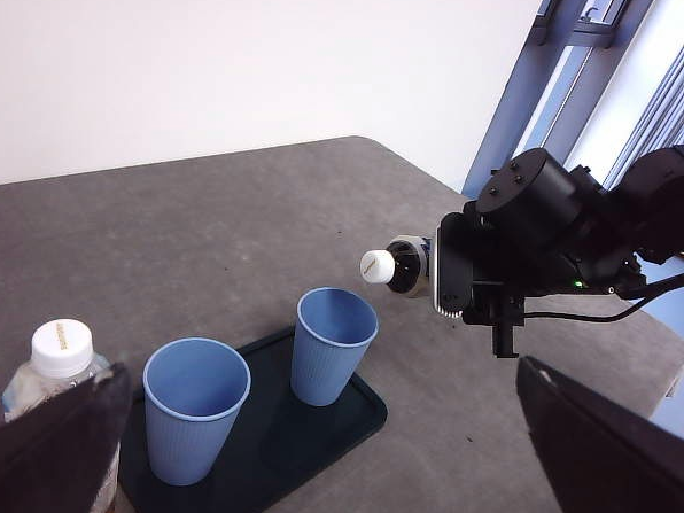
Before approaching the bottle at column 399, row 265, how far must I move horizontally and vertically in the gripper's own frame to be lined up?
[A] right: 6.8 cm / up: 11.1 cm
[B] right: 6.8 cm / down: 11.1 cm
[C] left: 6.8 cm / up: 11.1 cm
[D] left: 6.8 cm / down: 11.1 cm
B
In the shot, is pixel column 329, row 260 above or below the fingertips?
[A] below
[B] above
B
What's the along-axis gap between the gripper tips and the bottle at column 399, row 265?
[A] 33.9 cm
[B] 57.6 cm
A
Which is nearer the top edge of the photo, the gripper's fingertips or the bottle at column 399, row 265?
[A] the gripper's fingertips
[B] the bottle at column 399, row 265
B
